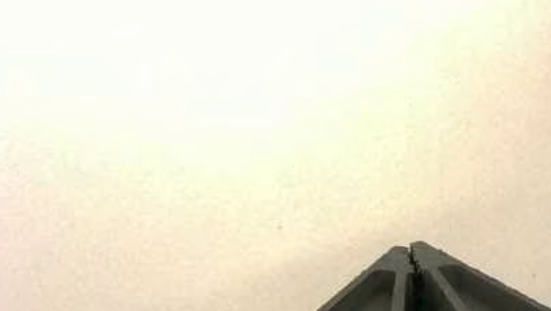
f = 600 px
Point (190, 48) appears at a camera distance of 42.6 cm.
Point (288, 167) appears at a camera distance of 39.4 cm.
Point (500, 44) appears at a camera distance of 39.9 cm.
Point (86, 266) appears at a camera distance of 39.3 cm.
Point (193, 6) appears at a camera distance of 43.5 cm.
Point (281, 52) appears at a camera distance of 41.7 cm.
